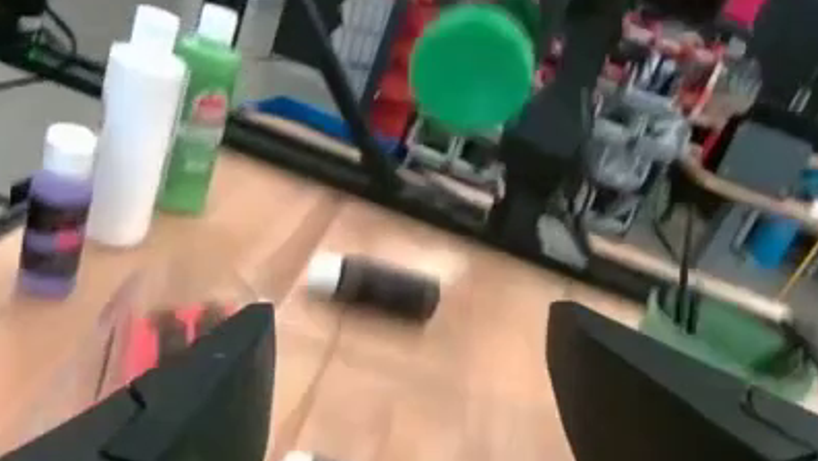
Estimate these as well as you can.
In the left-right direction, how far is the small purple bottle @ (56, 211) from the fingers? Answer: 17cm to the left, more or less.
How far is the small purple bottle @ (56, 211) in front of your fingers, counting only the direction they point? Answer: It's 25cm.
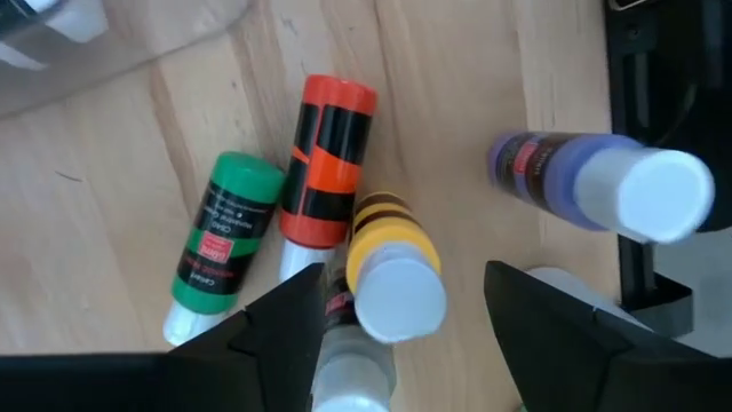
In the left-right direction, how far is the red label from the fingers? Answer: 8cm to the left, more or less.
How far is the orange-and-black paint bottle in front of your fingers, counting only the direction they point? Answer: It's 6cm.
